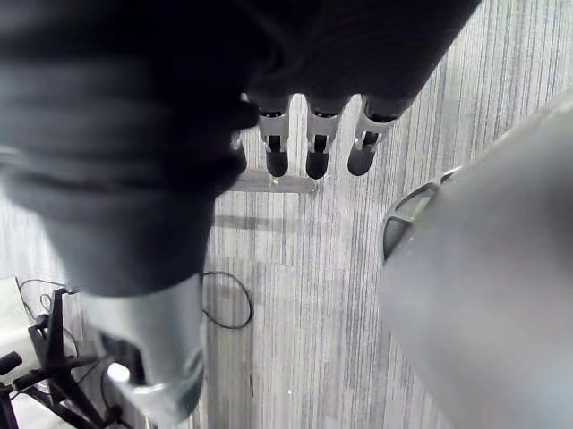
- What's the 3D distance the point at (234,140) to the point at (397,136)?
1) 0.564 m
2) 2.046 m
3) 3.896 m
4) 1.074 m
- 1)
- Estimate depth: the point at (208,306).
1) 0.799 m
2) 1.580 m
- 1)
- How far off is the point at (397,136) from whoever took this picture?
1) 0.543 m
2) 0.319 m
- 1)
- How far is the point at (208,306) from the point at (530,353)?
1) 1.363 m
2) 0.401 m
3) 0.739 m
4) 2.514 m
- 3)
